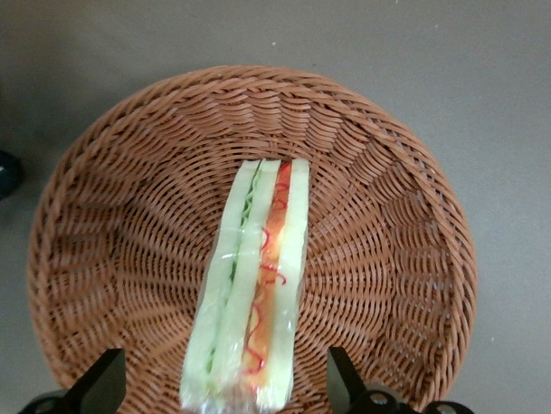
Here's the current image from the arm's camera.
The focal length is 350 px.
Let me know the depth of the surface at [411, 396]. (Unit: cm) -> 23.4 cm
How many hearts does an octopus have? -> An octopus has three hearts.
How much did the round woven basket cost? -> The photo can't tell us what the basket cost.
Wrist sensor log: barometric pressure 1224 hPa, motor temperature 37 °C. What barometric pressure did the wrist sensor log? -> The logged barometric pressure was 1224 hPa.
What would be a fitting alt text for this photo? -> A robot gripper's view of a wrapped food item lying in a woven container on a grey surface.
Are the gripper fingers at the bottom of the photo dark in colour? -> Yes, the gripper fingers are dark.
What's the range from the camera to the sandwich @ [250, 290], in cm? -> 17.8 cm
